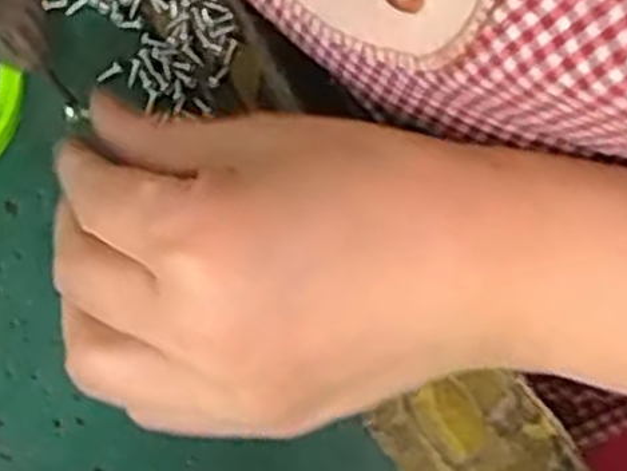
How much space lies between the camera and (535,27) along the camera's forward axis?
20.2 centimetres

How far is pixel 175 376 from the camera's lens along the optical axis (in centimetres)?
22.8

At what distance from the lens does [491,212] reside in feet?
0.760

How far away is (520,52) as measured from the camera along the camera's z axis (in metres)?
0.206

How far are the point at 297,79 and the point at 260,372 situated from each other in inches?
4.72

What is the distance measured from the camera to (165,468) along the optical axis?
280 mm

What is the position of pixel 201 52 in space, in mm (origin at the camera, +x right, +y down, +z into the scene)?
(-36, -59, 316)

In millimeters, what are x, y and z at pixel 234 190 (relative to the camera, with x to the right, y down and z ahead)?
(-18, -10, 218)

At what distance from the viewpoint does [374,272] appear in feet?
0.728

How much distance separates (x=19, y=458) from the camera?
0.895 ft

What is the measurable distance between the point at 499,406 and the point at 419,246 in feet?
0.284

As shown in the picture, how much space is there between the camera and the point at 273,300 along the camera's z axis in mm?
213

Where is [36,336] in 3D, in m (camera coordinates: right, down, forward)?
(-0.081, 0.030, 0.283)

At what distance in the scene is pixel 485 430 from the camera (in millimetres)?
295
